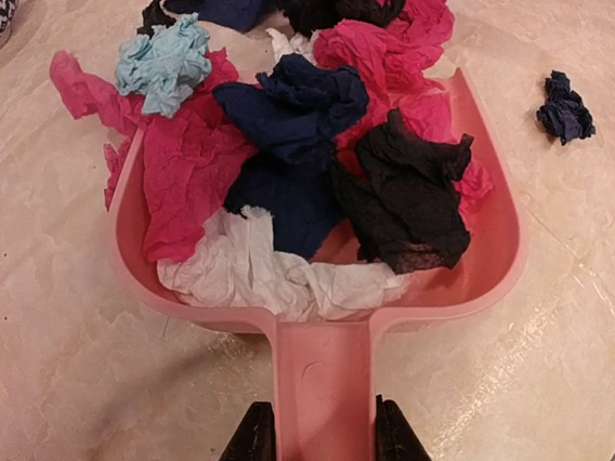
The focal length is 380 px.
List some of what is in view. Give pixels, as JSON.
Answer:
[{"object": "pink dustpan", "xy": [489, 281]}]

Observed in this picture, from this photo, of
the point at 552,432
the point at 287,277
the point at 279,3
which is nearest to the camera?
the point at 287,277

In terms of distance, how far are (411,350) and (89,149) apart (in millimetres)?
205

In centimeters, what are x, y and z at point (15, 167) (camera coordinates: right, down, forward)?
(-19.1, -4.1, 19.8)

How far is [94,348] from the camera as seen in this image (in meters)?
0.159

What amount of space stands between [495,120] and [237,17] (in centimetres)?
17.3

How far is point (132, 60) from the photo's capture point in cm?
12.4

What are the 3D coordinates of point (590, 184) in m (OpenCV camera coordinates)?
(0.165, -0.027, 0.180)

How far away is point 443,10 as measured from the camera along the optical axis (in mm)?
208

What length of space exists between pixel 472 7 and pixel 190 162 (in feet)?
0.804

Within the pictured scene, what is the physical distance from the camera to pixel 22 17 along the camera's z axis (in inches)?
10.32

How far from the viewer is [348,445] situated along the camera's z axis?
0.238 feet

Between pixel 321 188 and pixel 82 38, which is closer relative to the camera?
pixel 321 188

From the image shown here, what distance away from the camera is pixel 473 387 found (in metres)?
0.148

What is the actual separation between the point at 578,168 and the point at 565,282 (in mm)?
73

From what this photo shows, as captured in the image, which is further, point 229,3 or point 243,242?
point 229,3

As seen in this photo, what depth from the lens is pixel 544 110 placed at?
0.600ft

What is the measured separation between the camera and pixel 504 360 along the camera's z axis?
151 millimetres
